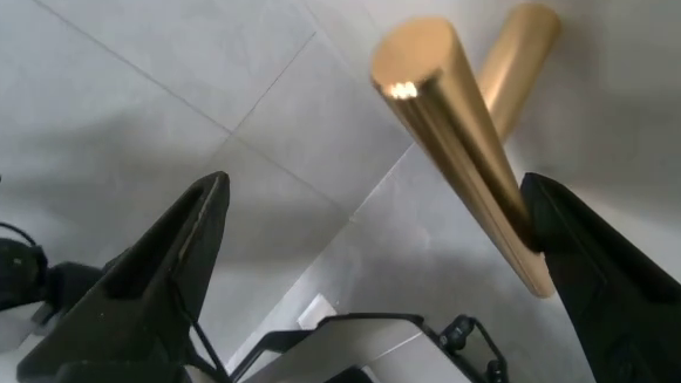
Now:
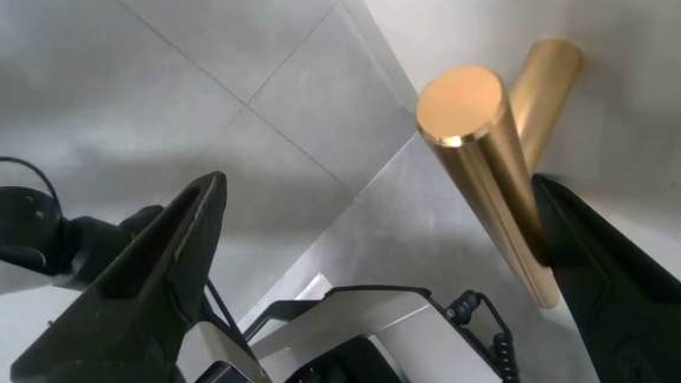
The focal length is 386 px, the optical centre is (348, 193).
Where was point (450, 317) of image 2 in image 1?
[443, 345]
